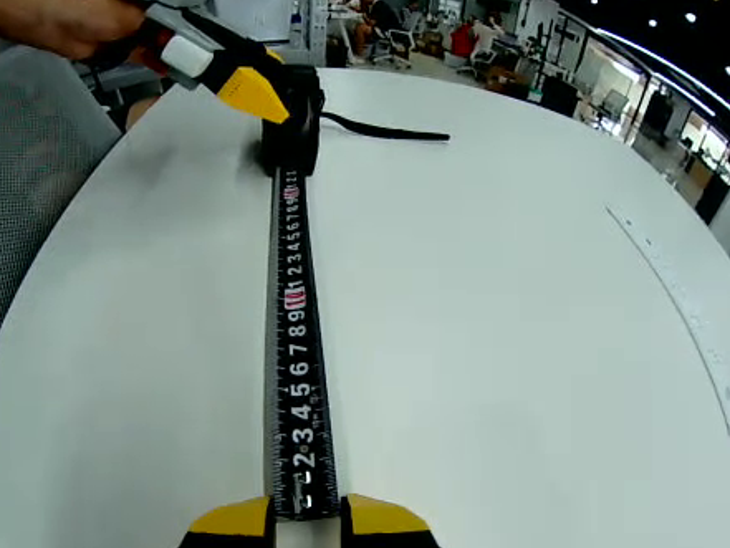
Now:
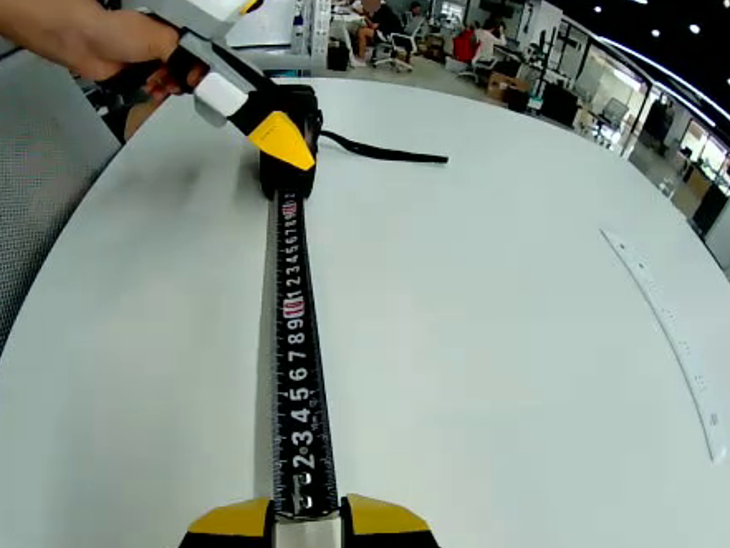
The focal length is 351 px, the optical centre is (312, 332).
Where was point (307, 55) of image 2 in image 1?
[305, 49]
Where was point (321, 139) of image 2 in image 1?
[323, 121]
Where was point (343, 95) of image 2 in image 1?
[342, 80]
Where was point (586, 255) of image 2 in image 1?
[593, 233]
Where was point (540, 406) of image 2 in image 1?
[557, 379]
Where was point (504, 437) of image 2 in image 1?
[521, 411]
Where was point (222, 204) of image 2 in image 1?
[224, 190]
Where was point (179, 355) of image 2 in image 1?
[179, 330]
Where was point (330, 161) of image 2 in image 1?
[332, 141]
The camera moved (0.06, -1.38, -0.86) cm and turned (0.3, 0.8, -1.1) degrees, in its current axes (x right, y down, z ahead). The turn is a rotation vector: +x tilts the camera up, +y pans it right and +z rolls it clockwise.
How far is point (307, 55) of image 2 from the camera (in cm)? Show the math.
In image 1: (305, 49)
Lens distortion: too large to triangulate
Depth ≈ 82.5 cm
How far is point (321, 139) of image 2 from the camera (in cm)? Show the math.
In image 1: (323, 121)
Lens distortion: too large to triangulate
Depth ≈ 34.3 cm
